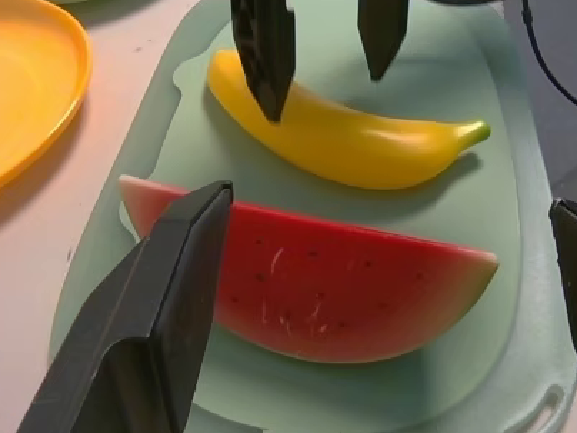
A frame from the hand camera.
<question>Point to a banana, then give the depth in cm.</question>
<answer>column 344, row 132, 23.7 centimeters</answer>
